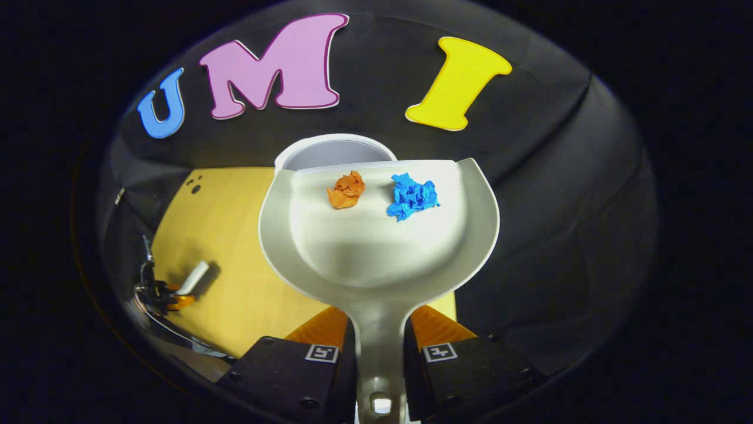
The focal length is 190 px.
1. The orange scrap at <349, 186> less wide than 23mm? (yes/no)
No
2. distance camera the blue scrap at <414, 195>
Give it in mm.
169
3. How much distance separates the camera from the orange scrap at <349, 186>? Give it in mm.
179
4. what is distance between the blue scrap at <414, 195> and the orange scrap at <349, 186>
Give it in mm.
63
